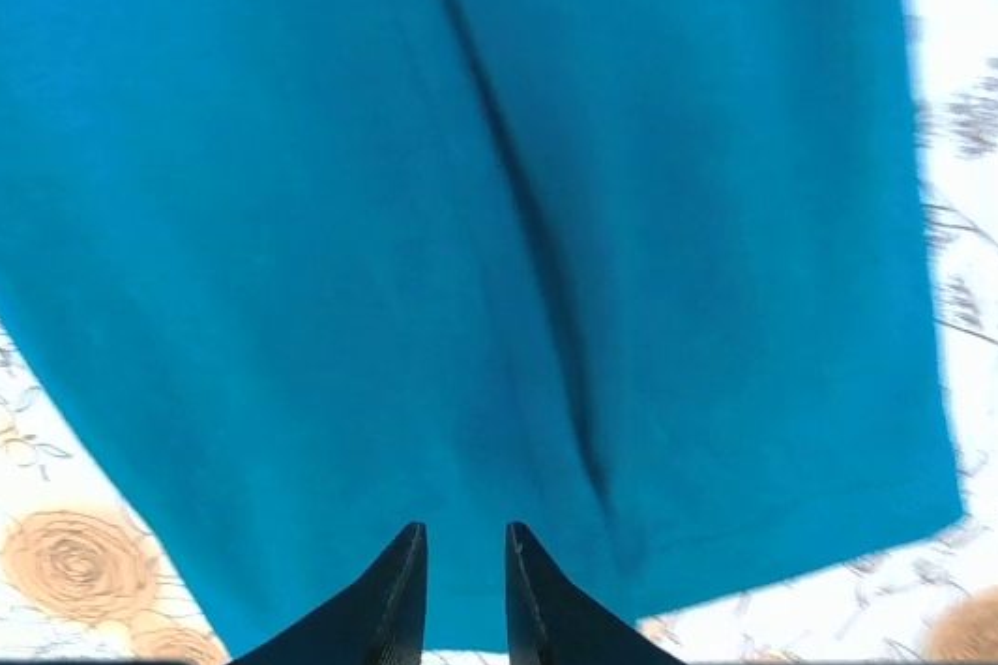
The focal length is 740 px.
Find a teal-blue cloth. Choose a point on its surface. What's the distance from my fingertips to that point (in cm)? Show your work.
Where the fingertips would meet: pixel (463, 537), depth ≈ 14.9 cm
Teal-blue cloth: pixel (354, 261), depth ≈ 15.9 cm
Forward = object depth - fingertip depth = 15.9 - 14.9 = 1.0 cm
Right of the fingertips ≈ -2.4 cm
Down from the fingertips ≈ -5.8 cm
Total distance = √(forward² + right² + down²) = √(1.0² + (-2.4)² + (-5.8)²) = 6.4 cm
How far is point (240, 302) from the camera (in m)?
0.16
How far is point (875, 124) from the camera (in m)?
0.15
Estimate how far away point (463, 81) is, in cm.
14.3
